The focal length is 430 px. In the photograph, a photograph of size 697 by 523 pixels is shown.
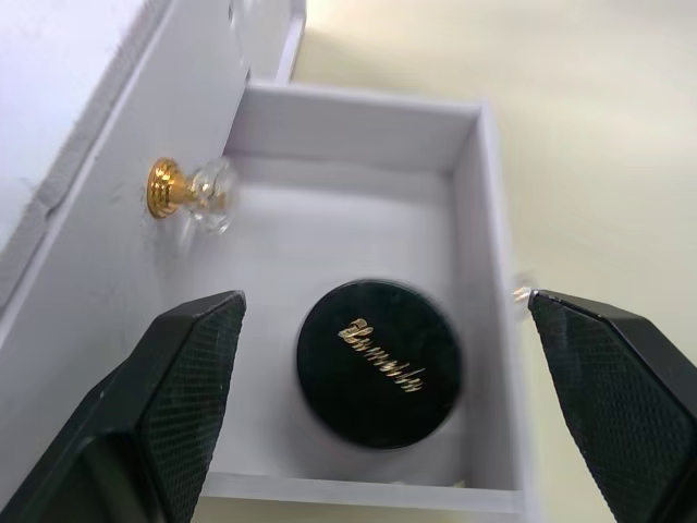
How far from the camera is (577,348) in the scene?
80 millimetres

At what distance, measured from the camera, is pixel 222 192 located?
106 mm

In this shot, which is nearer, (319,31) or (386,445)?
(386,445)

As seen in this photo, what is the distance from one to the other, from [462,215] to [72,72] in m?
0.132

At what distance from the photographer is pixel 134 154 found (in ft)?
0.286

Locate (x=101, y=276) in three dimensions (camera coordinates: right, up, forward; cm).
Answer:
(-4.6, -0.3, 8.0)

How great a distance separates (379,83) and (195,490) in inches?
8.45

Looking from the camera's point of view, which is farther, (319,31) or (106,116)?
(319,31)

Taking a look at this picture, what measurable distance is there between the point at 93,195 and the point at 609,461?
3.91 inches

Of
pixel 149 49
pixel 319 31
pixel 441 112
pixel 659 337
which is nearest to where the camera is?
pixel 659 337

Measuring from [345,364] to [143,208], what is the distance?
5.9 centimetres

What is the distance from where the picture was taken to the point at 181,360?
6.7 cm

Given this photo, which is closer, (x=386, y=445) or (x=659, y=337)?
(x=659, y=337)

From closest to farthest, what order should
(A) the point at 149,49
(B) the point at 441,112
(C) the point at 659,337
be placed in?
(C) the point at 659,337, (A) the point at 149,49, (B) the point at 441,112

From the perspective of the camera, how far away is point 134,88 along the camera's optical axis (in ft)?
0.279

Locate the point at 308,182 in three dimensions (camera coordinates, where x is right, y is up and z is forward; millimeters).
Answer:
(-17, 33, 181)

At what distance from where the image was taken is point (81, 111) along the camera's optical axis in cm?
7.4

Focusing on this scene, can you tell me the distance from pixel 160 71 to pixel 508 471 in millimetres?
123

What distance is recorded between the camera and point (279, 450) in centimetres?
11.4

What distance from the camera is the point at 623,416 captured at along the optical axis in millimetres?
66

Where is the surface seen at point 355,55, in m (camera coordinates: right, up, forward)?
(0.004, 0.117, 0.244)

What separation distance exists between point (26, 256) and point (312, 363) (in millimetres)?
63

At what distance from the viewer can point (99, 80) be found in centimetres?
7.6
